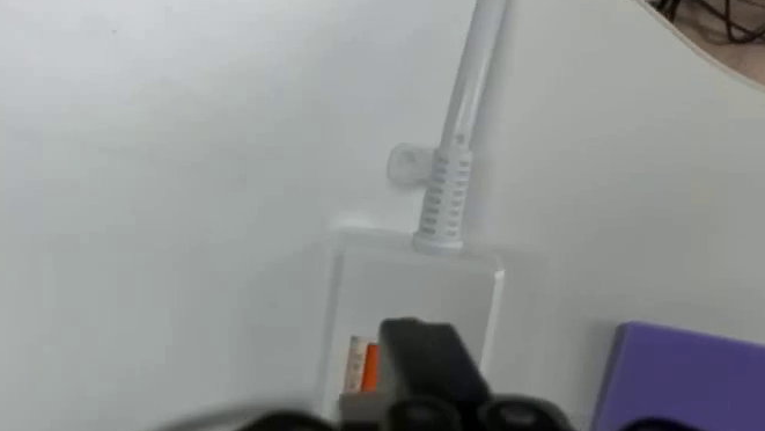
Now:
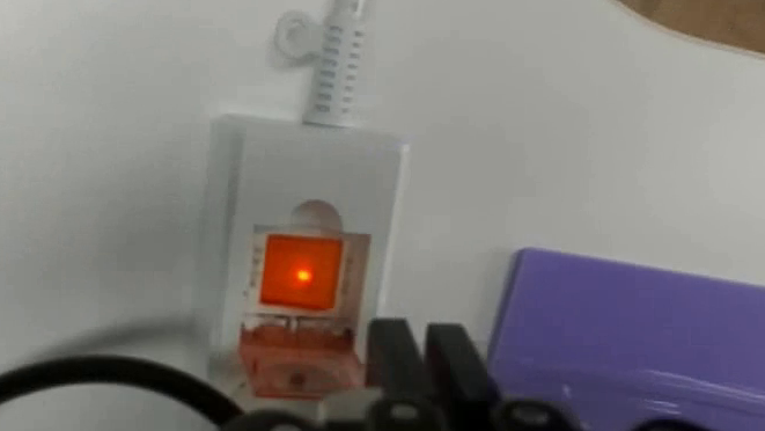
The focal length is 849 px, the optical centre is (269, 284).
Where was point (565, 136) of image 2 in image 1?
[664, 207]
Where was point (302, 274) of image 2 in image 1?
hidden
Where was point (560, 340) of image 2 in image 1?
hidden
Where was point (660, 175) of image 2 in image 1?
out of view
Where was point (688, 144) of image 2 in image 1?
out of view
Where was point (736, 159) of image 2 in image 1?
out of view
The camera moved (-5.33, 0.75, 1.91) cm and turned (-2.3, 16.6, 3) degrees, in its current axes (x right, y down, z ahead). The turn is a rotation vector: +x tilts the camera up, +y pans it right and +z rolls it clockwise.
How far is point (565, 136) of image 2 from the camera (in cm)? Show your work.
Match in image 1: (664, 207)
Lens distortion: small
Without the rotation = (664, 207) rotated by (2.3, -16.6, -3) degrees = (390, 167)
Parallax in x = 390 - 565 = -175 px
Pixels from centre = 390 - 269 = 121 px
Depth = (focal length × move right - pixels from centre × move ahead) / parallax = (849 × (-5.33) - 121 × 1.91) / (-175) = (-4525.17 - 231.11) / (-175) = -4756.28 / (-175) = 27.2 cm
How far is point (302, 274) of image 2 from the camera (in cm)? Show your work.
Match in image 1: hidden, so can't triangulate
Depth ≈ 25.2 cm
